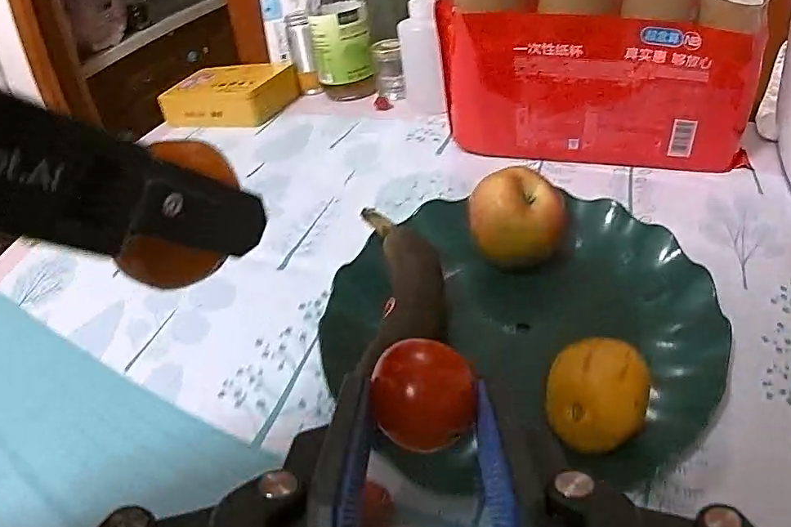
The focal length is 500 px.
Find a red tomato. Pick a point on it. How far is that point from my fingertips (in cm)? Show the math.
Where the fingertips would meet: pixel (426, 396), depth ≈ 12.9 cm
Red tomato: pixel (421, 382), depth ≈ 11.3 cm
Ahead = object depth − fingertip depth = 11.3 − 12.9 = -1.6 cm
Right of the fingertips ≈ -0.1 cm
Down from the fingertips ≈ -0.8 cm
Straight-line distance = √(ahead² + right² + down²) = √((-1.6)² + (-0.1)² + (-0.8)²) = 1.8 cm
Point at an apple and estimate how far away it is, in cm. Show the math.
Position in the image: (515, 218)
Edge pixels: (513, 166), (522, 267)
Size in pixels = √((522 − 513)² + (267 − 166)²) = 101 px
Real size ≈ 6.5 cm
Distance = focal length × real size / size in pixels = 500 × 6.5 / 101 = 32.2 cm
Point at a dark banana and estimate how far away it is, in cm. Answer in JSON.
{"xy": [417, 279], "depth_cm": 29.6}
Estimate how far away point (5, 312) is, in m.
0.363
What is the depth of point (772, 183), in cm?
39.3
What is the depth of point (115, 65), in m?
1.169
